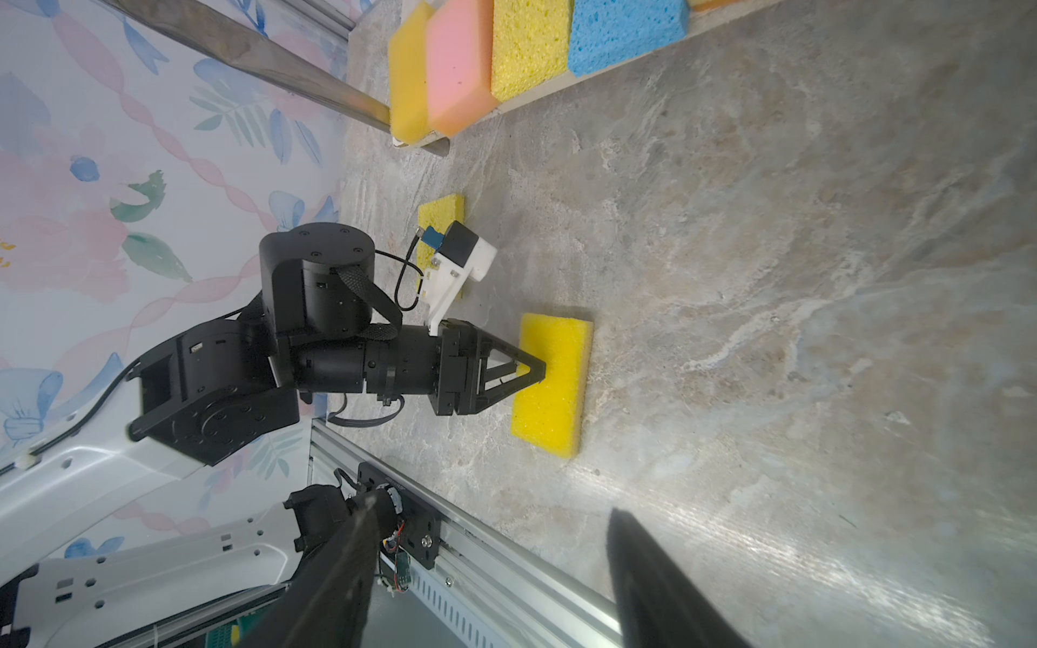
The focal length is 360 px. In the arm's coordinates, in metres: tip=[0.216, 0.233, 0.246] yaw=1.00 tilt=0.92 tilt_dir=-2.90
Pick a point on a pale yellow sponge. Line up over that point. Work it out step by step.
Pale yellow sponge: pixel (531, 23)
Where the gripper would land: (708, 423)
Offset right in the picture: about -0.083 m
Offset up in the picture: about 0.291 m
Picture right, in the arm's axes = (cos(yaw), sin(yaw)) = (cos(1.00), sin(1.00)) = (0.540, 0.841)
Picture up, in the arm's axes = (-sin(yaw), cos(yaw)) = (-0.841, 0.540)
Move = offset right * picture right + offset up * picture up = -0.083 * (0.540, 0.841) + 0.291 * (-0.841, 0.540) = (-0.290, 0.087) m
Goal = tip + move = (0.216, 0.233) + (-0.290, 0.087) = (-0.074, 0.320) m
Distance to move = sqrt((-0.290)^2 + 0.087^2) = 0.303 m
Lined up before the move (within 0.02 m)? 0.303 >= 0.02, so no
